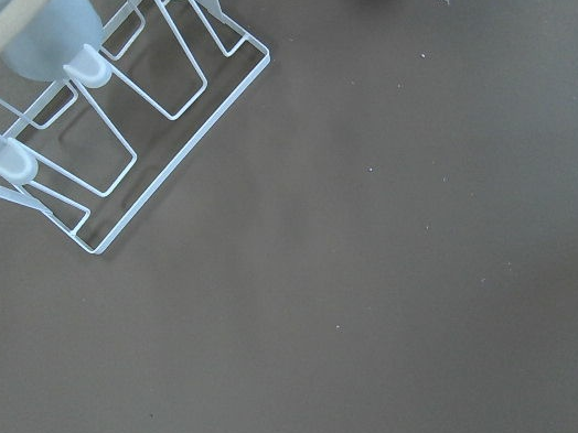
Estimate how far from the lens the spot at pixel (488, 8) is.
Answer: 43.2 cm
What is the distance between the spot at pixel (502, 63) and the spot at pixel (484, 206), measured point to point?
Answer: 12.1 cm
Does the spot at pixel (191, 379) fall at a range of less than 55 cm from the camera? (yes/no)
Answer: yes
